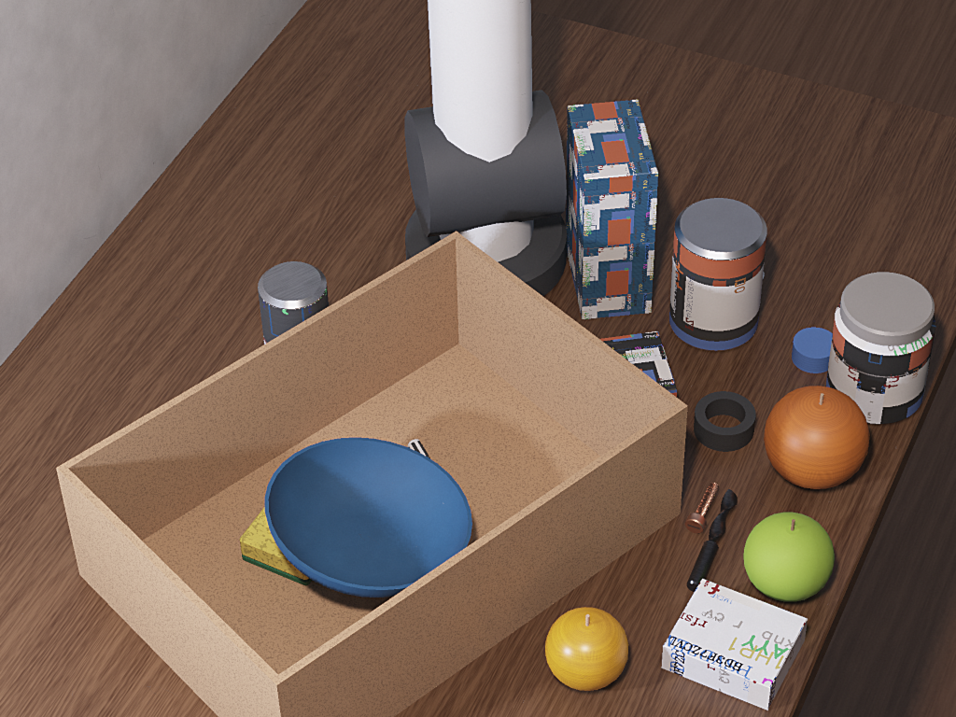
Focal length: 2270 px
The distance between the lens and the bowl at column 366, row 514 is 5.6 feet.
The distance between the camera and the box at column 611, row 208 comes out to 6.0 feet.
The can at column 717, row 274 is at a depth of 5.9 feet.
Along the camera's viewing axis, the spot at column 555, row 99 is 6.9 feet out.
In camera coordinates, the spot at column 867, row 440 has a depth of 5.7 feet.
